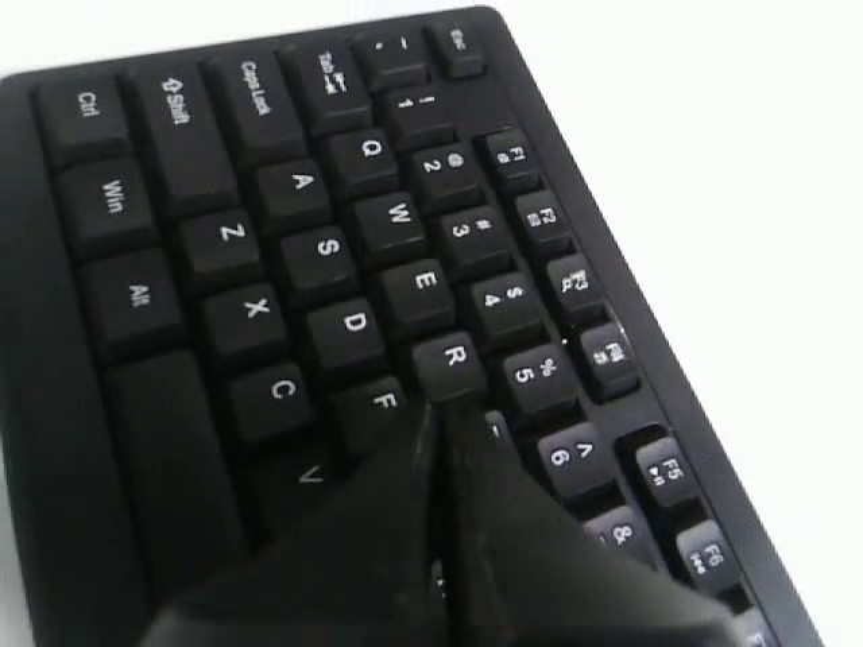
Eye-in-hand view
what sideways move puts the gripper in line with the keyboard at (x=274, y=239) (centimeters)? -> About 3.6 centimeters to the left, I think.
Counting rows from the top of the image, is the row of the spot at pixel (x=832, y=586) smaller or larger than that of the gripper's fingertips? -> The row number is larger for the spot at pixel (x=832, y=586).
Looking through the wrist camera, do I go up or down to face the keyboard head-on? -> Go up to aim at the keyboard.
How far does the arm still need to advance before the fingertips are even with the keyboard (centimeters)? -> Estimated 4.5 centimeters.
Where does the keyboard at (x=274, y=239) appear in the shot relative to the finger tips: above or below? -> In the shot, the keyboard at (x=274, y=239) is above the finger tips.
